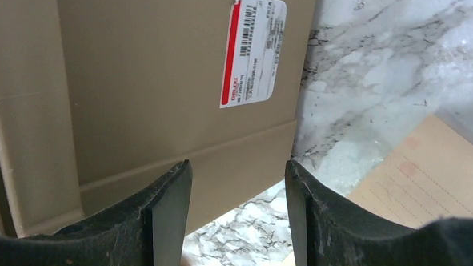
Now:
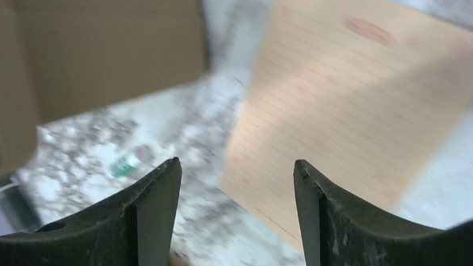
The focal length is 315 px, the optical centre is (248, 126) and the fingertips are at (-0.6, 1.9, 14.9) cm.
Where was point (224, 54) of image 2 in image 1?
[312, 160]
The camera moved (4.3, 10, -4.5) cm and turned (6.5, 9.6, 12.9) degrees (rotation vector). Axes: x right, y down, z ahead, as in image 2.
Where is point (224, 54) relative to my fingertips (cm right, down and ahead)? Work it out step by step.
In image 1: (312, 160)
Lens distortion: small
Corrected for the turn = (312, 160) rotated by (-6.5, -9.6, -12.9) degrees = (269, 186)
Parallax in y = 186 − 54 = 132 px
Pixels from centre = 186 − 126 = 60 px
Depth = (focal length × move down − pixels from centre × move ahead) ÷ parallax = (315 × 10 − 60 × (-4.5)) ÷ 132 = (3150 − (-270)) ÷ 132 = 3420 ÷ 132 = 25.9 cm
Right of the camera = (x − centre x) × depth ÷ focal length = (224 − 248) × 25.9 ÷ 315 = -2.0 cm
Down from the camera = (y − centre y) × depth ÷ focal length = (54 − 126) × 25.9 ÷ 315 = -5.9 cm
Offset = (right, down, depth) − fingertips = (-2.0, -5.9, 25.9) − (-0.6, 1.9, 14.9) = (-1.4, -7.8, 11.0) cm
Between the fingers? no
